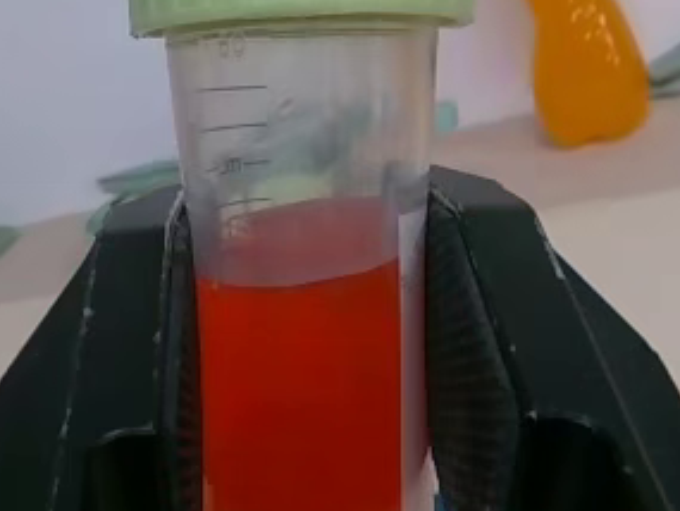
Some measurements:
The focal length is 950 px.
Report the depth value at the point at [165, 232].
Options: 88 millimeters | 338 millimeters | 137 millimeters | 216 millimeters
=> 88 millimeters
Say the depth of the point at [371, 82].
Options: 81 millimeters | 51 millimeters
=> 81 millimeters
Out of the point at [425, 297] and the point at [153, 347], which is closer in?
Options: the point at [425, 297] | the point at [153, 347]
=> the point at [153, 347]
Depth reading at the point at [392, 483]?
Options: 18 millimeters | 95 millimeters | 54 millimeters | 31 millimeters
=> 95 millimeters
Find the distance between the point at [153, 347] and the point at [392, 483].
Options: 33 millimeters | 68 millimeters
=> 33 millimeters
